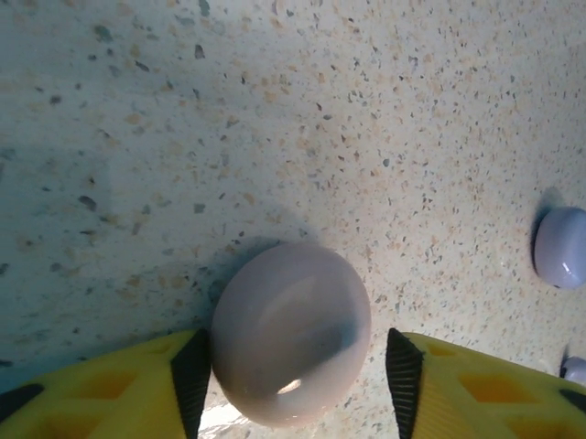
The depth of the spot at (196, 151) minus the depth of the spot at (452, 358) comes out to 1.0 inches.
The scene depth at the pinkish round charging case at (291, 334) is 3.4 inches.
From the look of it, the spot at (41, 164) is 2.9 inches from the camera.
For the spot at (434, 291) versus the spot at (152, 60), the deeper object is the spot at (434, 291).
